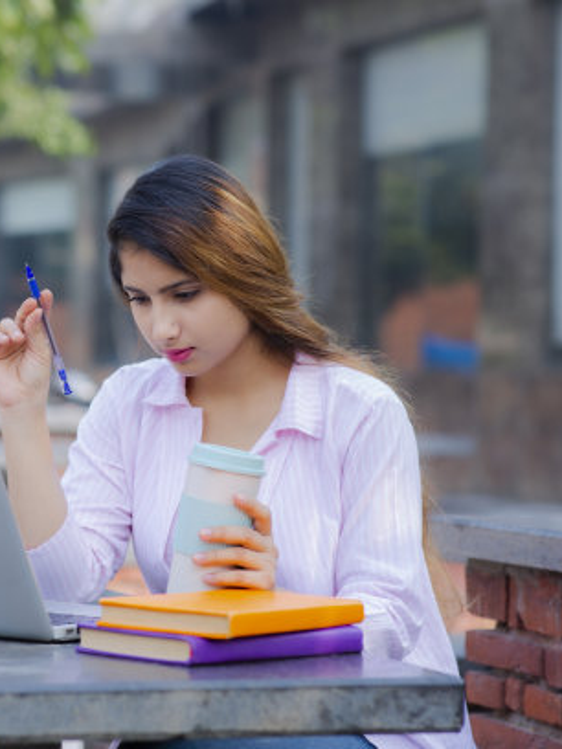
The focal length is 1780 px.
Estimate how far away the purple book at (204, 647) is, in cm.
206.6
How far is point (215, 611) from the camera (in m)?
2.086
